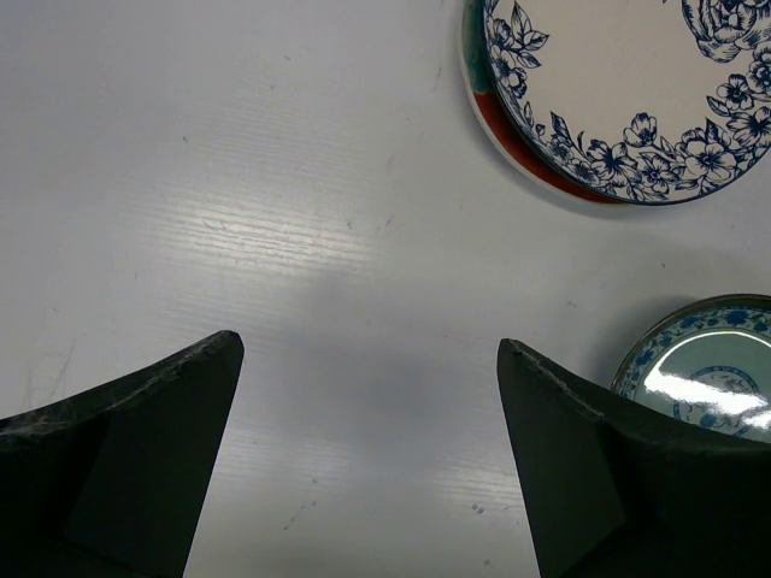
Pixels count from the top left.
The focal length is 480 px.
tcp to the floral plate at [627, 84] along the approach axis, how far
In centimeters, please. Approximately 21.4 centimeters.
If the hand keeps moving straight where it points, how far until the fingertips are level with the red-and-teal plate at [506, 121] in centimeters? Still 18.7 centimeters.
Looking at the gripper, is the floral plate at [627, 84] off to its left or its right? The floral plate at [627, 84]? right.
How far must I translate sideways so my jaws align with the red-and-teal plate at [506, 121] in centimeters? My estimate is 8.0 centimeters right.
